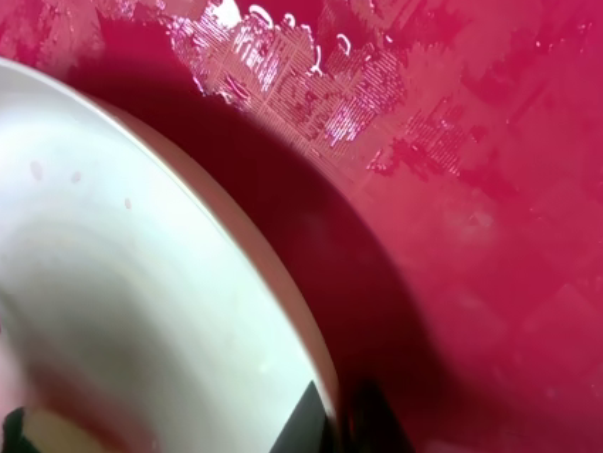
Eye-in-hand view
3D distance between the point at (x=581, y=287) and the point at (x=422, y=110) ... 0.04 meters
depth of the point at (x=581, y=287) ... 0.07 meters
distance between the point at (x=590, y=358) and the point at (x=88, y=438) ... 0.14 meters
